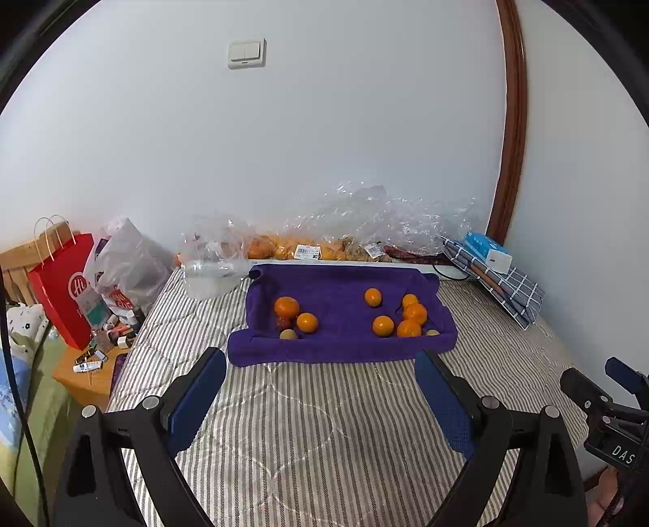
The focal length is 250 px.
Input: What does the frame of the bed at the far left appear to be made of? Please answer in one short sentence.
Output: It appears to be made of light-coloured wood.
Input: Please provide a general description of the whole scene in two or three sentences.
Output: Several orange fruits rest on a purple cloth spread over a striped fabric surface, with clear plastic bags and packaged items behind them against a pale wall. A red paper bag and a whitish plastic bag stand to the left beside a bed, while a blue box and a checked folded item lie to the right. Dark mechanical gripper parts are visible in the foreground.
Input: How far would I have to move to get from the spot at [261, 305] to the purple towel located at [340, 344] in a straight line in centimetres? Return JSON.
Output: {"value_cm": 15.3}
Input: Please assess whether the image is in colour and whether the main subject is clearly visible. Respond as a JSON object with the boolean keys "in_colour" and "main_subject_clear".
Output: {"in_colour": true, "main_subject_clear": true}
